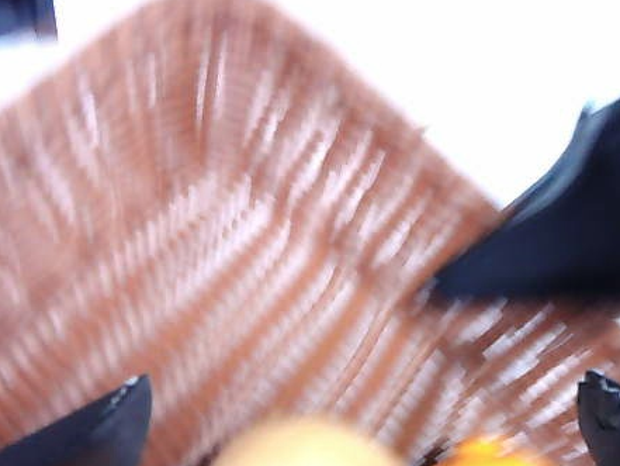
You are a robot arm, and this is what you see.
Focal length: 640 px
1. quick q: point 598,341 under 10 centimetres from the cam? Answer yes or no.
no
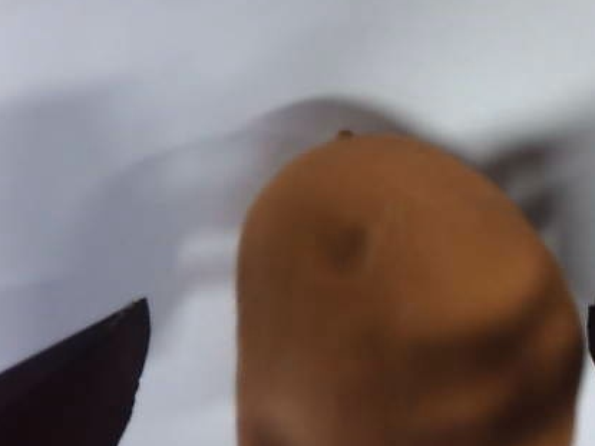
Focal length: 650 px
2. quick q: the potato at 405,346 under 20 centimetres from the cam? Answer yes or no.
yes
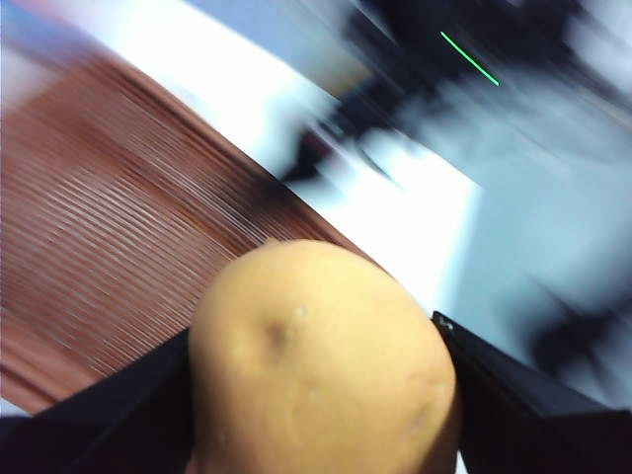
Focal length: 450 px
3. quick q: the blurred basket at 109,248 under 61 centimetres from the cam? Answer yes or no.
yes
